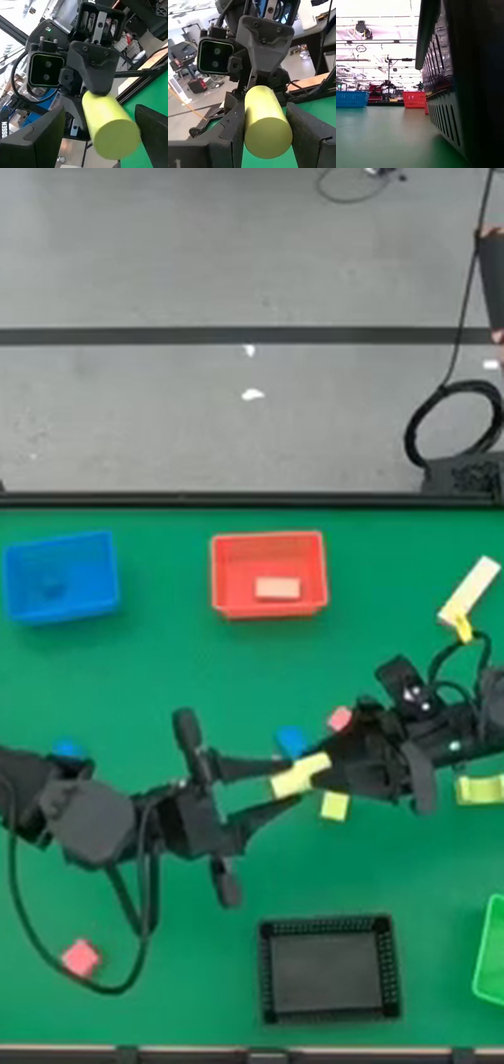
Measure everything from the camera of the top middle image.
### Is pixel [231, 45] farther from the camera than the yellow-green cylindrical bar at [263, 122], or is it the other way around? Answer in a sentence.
It's pixel [231, 45].

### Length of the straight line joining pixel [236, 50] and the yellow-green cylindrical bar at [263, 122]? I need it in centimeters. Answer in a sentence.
They're about 14.4 cm apart.

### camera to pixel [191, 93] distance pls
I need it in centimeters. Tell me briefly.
Maybe 470.3 cm.

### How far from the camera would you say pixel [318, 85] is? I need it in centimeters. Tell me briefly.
Somewhere near 52.4 cm.

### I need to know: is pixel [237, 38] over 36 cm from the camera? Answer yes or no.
no

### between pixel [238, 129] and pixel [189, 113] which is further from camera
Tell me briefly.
pixel [189, 113]

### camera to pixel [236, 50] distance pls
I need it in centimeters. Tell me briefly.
Roughly 20.9 cm.

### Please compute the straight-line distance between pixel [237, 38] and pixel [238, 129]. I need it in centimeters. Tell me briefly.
Around 11.6 cm, point to point.

